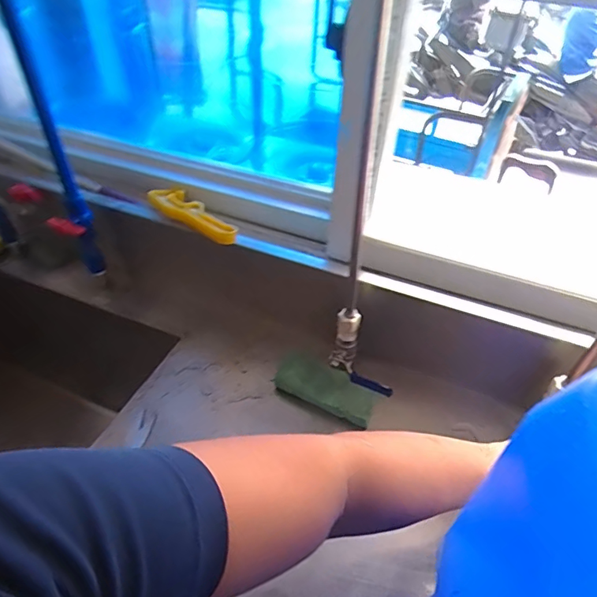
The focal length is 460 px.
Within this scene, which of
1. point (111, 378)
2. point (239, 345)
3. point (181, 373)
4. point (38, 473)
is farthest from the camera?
point (111, 378)

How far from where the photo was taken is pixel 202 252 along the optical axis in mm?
754

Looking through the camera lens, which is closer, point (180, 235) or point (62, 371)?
point (180, 235)

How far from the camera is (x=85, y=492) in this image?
209 millimetres

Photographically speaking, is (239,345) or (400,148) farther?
(400,148)

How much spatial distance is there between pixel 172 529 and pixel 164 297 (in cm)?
60.7

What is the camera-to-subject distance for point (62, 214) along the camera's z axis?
76.0 centimetres

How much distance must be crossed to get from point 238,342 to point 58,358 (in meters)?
0.482

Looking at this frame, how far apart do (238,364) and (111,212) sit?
315 mm

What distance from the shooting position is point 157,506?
0.231 m

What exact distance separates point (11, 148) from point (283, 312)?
1.895 ft

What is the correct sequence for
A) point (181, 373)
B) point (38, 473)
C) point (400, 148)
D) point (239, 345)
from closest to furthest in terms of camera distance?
point (38, 473)
point (181, 373)
point (239, 345)
point (400, 148)

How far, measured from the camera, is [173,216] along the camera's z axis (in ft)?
2.408

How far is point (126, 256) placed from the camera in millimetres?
797

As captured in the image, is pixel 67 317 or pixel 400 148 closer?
pixel 67 317

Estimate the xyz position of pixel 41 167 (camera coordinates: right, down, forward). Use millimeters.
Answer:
(-464, -236, 830)

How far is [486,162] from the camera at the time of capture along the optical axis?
2.041m

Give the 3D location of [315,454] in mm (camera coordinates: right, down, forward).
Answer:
(12, 109, 322)

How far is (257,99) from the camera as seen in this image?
0.888 meters

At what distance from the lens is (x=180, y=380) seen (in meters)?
0.682

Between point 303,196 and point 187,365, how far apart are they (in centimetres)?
32.2

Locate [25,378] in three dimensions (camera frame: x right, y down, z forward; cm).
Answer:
(-62.4, 18.2, 104.9)

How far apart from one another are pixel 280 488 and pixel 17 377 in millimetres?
992
